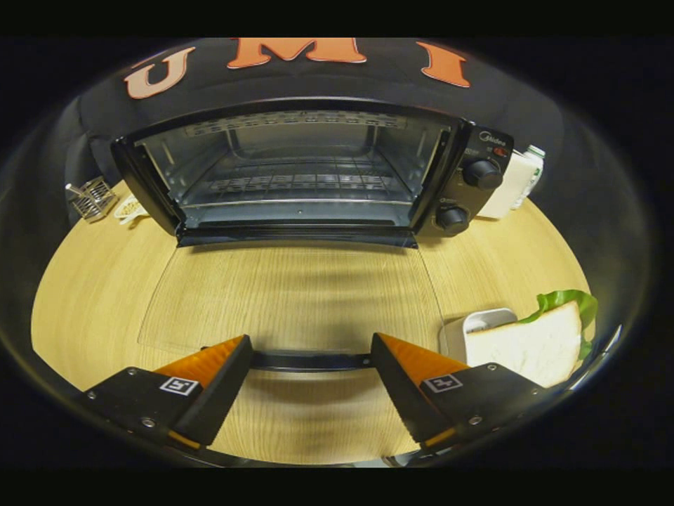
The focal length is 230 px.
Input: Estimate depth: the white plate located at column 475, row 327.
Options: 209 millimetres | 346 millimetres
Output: 209 millimetres
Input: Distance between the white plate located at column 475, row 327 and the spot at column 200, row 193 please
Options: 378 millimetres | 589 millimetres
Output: 378 millimetres
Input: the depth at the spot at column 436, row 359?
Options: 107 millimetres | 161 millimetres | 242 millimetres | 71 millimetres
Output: 107 millimetres
